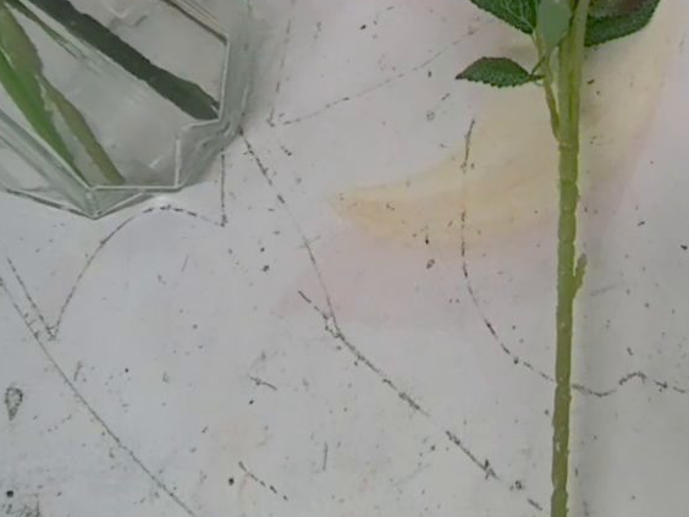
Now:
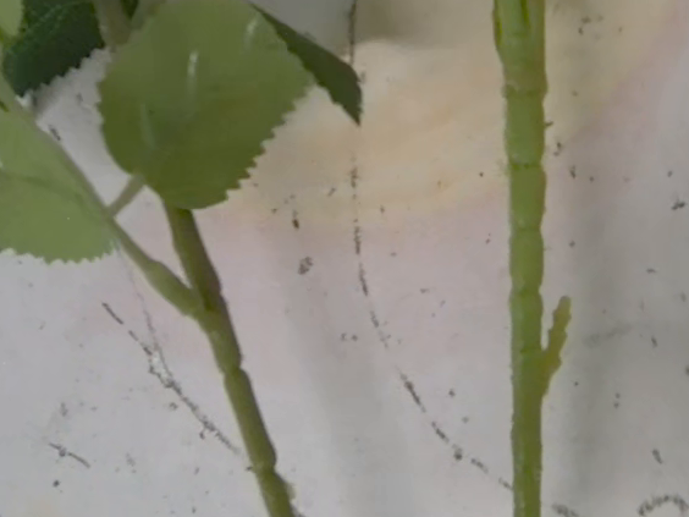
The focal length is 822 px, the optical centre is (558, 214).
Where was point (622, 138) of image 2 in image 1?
[612, 192]
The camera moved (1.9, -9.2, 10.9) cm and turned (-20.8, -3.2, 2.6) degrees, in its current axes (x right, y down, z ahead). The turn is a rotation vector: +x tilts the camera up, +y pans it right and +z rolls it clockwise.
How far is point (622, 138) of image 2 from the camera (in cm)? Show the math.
In image 1: (612, 192)
Lens distortion: small
Without the rotation = (612, 192) rotated by (20.8, 3.2, -2.6) degrees = (657, -129)
Disparity in y = -129 − 138 = -267 px
Pixels from centre = -129 − 214 = -343 px
Depth = (focal length × move down − pixels from centre × move ahead) / disparity = (822 × (-9.2) − (-343) × 10.9) / (-267) = (-7562.4 − (-3738.7)) / (-267) = -3823.7 / (-267) = 14.3 cm
